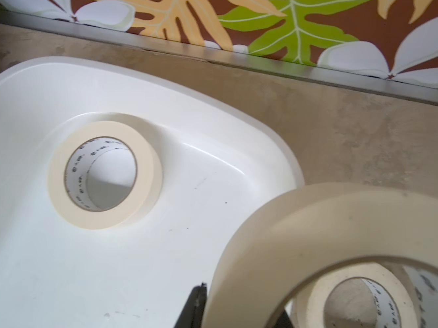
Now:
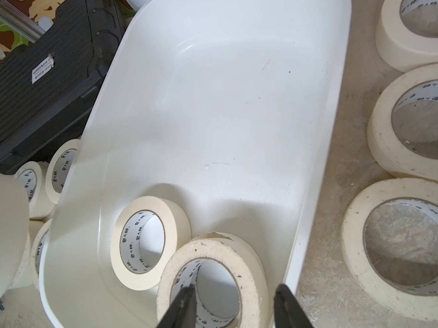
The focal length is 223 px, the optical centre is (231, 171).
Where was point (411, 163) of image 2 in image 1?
out of view
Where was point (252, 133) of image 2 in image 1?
[175, 277]
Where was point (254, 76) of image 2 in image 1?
[183, 196]
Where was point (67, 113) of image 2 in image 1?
out of view
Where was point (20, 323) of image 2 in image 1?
out of view
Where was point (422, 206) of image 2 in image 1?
out of view
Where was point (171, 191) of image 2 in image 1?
out of view
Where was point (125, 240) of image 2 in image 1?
out of view
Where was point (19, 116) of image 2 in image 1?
out of view
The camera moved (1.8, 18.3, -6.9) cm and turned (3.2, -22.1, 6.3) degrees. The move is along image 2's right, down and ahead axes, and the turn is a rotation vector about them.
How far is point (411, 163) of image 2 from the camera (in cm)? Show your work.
Same point in image 1: out of view, so can't triangulate
Depth by eye ≈ 21.7 cm
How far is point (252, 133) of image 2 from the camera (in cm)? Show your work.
Same point in image 1: (175, 277)
Lens distortion: small, but non-square pixels can throw off triangulation
Depth by eye ≈ 32.6 cm
